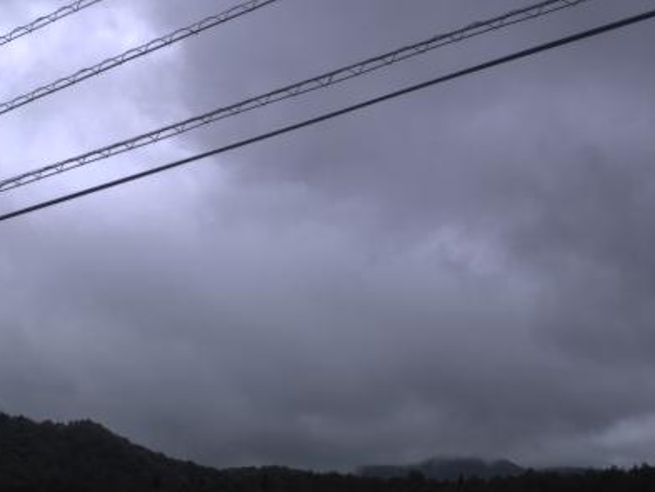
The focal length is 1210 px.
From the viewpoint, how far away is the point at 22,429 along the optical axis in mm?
72740

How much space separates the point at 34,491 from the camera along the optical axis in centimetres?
6404

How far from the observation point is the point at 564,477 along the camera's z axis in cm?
6728

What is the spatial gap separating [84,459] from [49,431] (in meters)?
3.15

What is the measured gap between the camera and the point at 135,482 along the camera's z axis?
7857 cm

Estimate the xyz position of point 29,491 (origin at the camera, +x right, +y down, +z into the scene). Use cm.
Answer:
(-1578, 1295, 6286)

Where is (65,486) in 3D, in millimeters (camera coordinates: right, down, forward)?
(-15094, 13843, 68680)

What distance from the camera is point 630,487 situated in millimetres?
57378

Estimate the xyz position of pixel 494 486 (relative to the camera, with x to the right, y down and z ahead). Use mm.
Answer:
(9689, 13966, 70393)

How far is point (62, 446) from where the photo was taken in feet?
256

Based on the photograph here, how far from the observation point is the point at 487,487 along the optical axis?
232 feet

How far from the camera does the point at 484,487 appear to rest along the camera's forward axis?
233 feet

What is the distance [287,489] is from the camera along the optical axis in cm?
7532
